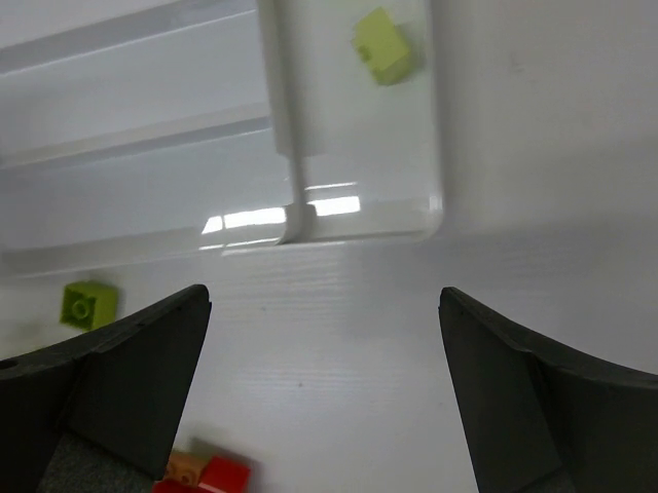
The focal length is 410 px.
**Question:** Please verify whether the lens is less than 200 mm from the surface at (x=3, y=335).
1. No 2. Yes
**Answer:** 1

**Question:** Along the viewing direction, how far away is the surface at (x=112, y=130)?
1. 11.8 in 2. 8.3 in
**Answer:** 1

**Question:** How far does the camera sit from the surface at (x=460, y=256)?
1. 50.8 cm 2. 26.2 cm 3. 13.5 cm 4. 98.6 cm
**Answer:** 2

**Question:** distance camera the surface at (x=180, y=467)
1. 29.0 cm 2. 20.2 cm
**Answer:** 1

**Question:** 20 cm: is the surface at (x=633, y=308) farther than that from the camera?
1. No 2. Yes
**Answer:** 2

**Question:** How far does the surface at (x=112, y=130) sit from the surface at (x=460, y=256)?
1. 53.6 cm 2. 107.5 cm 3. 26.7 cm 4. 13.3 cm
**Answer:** 3

